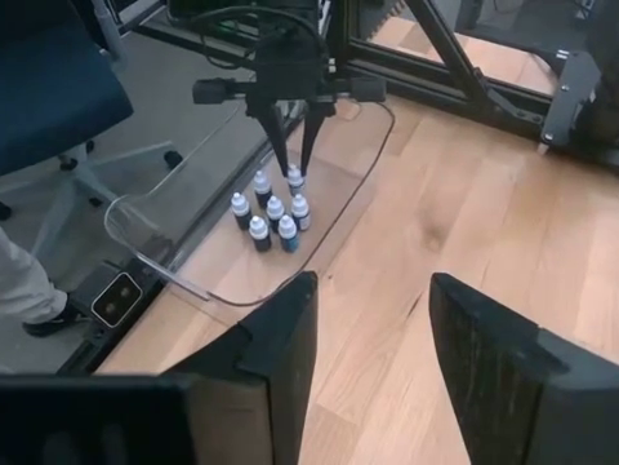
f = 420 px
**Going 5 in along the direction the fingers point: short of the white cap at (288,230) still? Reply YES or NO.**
YES

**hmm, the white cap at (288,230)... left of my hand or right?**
Left

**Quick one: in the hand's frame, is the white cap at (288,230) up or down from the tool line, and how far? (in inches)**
3.7 in down

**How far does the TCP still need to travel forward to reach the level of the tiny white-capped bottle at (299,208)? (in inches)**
12.6 in

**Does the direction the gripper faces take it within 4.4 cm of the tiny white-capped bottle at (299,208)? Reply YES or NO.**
NO

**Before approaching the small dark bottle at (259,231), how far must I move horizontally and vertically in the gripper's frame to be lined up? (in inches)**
3.4 in to the left; 3.7 in down

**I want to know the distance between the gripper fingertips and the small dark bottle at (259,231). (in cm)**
32.6 cm

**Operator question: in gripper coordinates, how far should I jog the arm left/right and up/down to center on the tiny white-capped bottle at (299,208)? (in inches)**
1.9 in to the left; 3.0 in down

